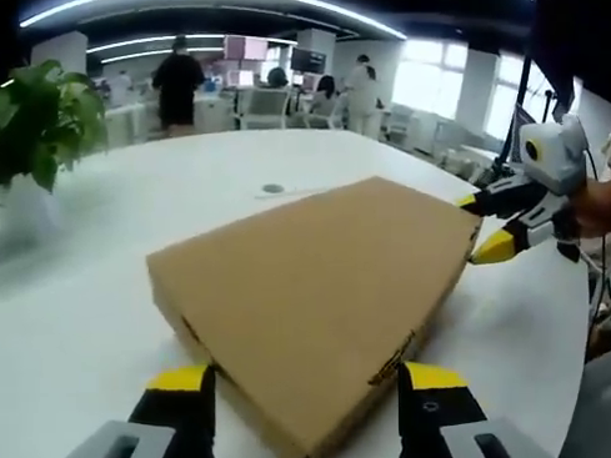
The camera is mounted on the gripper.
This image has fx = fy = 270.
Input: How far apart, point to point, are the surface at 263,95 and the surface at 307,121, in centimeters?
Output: 88 centimeters
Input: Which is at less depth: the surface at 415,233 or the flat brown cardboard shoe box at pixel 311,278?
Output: The flat brown cardboard shoe box at pixel 311,278
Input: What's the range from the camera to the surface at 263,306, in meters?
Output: 0.12 meters
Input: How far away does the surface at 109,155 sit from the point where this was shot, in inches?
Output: 26 inches
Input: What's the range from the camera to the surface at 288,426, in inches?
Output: 3 inches
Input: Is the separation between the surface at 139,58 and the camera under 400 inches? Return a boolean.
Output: True
